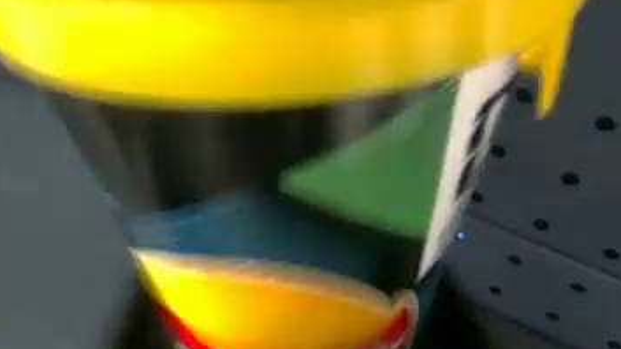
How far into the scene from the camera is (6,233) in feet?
0.883

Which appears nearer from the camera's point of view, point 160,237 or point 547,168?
point 160,237

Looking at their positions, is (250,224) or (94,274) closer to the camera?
(250,224)

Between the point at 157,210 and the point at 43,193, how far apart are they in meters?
0.269

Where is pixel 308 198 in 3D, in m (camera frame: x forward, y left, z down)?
(0.051, 0.000, 0.002)

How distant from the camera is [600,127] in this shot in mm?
204

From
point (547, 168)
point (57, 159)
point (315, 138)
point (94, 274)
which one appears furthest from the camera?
point (57, 159)

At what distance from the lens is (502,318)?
0.269m

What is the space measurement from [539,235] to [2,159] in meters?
0.270

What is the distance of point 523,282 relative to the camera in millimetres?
253

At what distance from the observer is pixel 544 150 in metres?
0.216

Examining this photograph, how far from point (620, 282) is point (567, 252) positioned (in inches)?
0.82

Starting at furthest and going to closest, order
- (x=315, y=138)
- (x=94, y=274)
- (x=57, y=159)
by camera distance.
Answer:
(x=57, y=159), (x=94, y=274), (x=315, y=138)

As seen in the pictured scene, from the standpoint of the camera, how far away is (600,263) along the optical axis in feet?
0.754

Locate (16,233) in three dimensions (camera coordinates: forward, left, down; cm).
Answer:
(27.0, 14.6, 2.9)

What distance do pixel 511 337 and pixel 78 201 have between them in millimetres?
218

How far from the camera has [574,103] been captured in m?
0.202

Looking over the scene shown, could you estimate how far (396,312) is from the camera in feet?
0.222

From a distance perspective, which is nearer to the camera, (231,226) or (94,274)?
(231,226)

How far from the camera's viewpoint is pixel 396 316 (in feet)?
0.224

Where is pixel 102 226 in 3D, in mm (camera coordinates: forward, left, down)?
(280, 105, 26)

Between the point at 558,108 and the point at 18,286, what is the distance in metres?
0.233

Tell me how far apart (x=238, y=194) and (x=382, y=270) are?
20 millimetres
